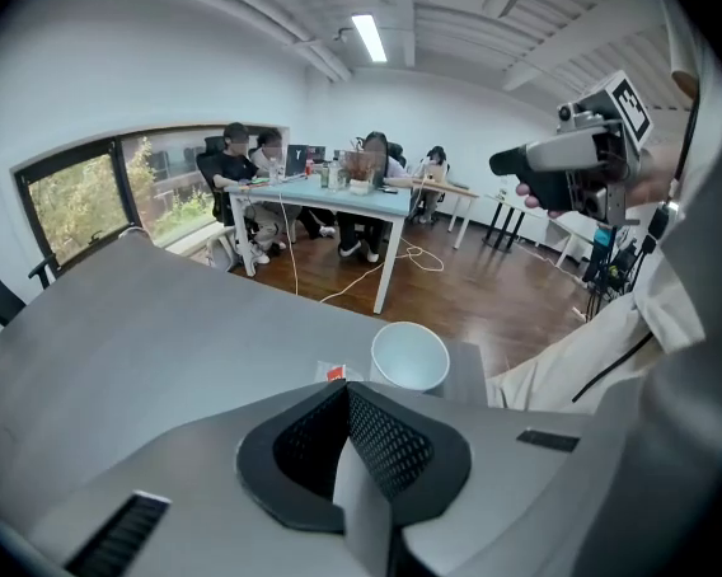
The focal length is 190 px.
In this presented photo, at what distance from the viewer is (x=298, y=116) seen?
2.605 m

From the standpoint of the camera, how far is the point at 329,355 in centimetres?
25.8

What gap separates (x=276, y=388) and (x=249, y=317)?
0.132m

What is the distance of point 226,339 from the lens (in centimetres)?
24.3

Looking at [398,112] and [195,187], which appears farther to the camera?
[398,112]

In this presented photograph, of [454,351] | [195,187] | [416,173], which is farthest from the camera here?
[416,173]

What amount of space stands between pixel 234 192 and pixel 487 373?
6.605ft

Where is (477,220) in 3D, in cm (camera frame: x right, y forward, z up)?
(244.1, 356.5, 140.2)

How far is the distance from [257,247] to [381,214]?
1.209 m

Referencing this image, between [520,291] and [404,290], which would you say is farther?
[520,291]

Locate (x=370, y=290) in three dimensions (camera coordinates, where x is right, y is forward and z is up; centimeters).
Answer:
(7.7, 154.9, -1.5)

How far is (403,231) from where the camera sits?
264.8cm

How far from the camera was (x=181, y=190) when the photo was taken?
1421 millimetres

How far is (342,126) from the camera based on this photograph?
2.998 metres

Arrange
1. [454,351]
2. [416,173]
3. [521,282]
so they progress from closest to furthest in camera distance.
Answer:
[454,351]
[521,282]
[416,173]

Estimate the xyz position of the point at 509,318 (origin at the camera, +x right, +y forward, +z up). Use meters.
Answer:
(1.347, 1.512, -0.277)

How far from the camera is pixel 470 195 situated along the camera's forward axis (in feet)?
6.611

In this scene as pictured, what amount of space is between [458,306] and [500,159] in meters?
1.576

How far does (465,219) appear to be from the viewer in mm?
2309

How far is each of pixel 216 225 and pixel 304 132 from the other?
254.1cm

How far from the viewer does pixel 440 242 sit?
256.2cm

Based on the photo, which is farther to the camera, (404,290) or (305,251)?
(305,251)

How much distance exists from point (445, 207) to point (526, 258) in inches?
71.61
